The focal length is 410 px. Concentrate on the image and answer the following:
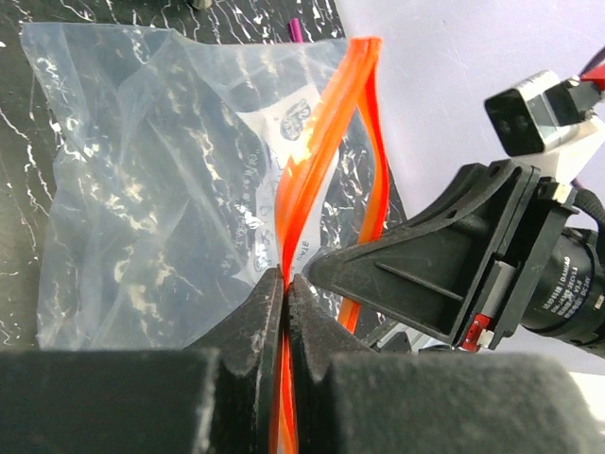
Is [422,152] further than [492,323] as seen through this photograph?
Yes

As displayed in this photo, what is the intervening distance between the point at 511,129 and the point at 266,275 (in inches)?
6.72

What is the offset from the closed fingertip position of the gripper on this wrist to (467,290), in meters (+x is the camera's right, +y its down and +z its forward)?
(0.090, 0.012, 0.059)

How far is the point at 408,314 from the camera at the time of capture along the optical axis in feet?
0.73

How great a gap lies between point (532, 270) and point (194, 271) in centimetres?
29.9

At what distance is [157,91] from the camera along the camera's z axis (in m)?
0.41

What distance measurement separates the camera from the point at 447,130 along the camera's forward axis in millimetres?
709

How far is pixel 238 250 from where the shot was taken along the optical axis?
17.41 inches

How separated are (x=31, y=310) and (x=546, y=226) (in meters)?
0.34

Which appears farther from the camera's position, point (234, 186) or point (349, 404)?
point (234, 186)

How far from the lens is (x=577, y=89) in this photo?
207mm

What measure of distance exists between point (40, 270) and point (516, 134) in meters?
0.34

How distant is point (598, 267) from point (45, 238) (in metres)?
0.37

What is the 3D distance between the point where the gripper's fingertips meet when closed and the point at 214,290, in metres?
0.28

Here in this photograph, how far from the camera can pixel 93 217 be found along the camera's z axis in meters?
0.34

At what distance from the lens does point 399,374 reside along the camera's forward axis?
1.28 inches

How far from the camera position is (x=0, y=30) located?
12.67 inches

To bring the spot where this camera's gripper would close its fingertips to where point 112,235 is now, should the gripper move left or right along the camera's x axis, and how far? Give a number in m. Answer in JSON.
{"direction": "left", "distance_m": 0.161}

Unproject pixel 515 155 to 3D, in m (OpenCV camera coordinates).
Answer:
(0.120, -0.040, 0.233)

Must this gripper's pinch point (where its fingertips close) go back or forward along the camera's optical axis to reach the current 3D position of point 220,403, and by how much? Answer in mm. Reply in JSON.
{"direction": "back", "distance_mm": 107}

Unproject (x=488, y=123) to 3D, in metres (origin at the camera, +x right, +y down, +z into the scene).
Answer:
(0.299, -0.167, 0.667)

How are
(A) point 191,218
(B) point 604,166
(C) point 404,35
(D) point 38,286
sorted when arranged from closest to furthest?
1. (D) point 38,286
2. (A) point 191,218
3. (B) point 604,166
4. (C) point 404,35

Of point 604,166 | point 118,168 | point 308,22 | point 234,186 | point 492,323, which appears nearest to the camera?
point 492,323

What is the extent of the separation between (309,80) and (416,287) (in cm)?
43.5

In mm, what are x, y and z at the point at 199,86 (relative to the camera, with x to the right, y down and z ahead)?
(-113, -154, 447)

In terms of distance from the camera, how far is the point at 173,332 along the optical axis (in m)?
0.37

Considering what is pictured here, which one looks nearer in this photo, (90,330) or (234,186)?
(90,330)
